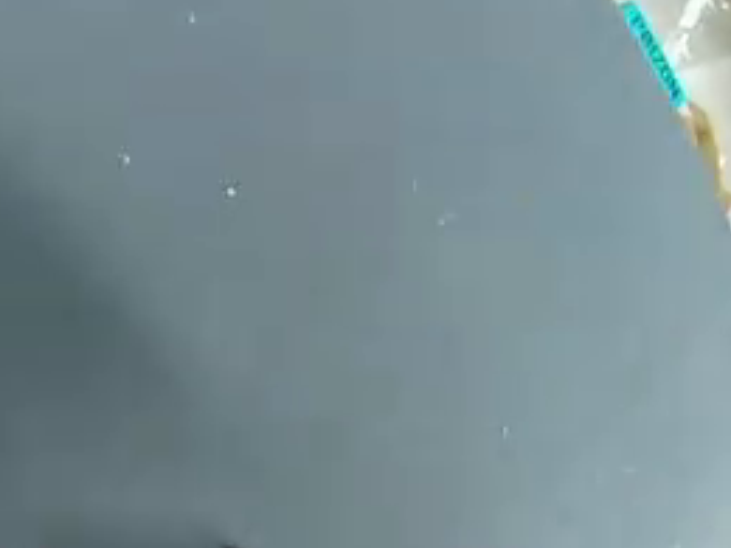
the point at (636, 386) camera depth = 37.2 centimetres.
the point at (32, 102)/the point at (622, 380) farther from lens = The point at (622, 380).
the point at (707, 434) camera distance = 43.9 centimetres.
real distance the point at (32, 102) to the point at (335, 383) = 16.5 centimetres.
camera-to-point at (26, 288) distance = 18.1 centimetres.
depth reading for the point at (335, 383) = 24.4 centimetres.
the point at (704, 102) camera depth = 239.4 centimetres.
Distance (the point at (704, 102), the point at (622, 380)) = 264.9 centimetres.
